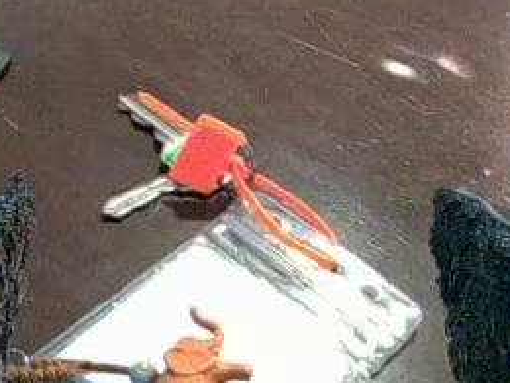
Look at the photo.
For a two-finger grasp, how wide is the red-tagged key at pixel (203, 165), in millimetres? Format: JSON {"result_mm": 17}
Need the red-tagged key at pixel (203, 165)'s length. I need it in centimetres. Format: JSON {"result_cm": 2.4}
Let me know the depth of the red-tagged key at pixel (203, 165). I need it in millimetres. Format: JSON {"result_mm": 254}
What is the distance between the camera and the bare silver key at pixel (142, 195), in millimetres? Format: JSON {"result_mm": 252}
